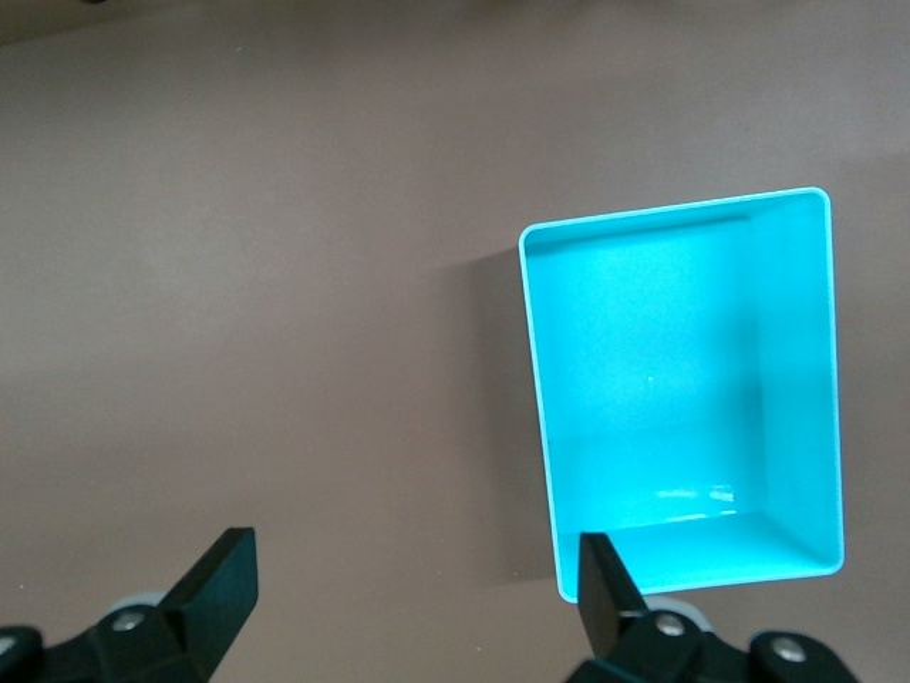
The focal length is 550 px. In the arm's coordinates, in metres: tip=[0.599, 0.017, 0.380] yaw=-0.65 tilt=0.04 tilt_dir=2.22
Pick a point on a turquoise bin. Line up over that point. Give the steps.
Turquoise bin: at (680, 320)
Going straight down, the gripper lands at: (460, 362)
Offset right in the image ≈ 0.217 m
Offset up in the image ≈ 0.039 m
Image right, in the arm's axes = (cos(yaw), sin(yaw)) = (cos(-0.65), sin(-0.65)) = (0.796, -0.605)
Image up, in the arm's axes = (-sin(yaw), cos(yaw)) = (0.605, 0.796)
Move = offset right × image right + offset up × image up = 0.217 × (0.796, -0.605) + 0.039 × (0.605, 0.796) = (0.196, -0.100) m
Target = tip + move = (0.599, 0.017) + (0.196, -0.100) = (0.795, -0.083) m
Length of the move = √(0.196² + (-0.100)²) = 0.220 m
Lined up already (within 0.02 m)? 0.220 ≥ 0.02, so no
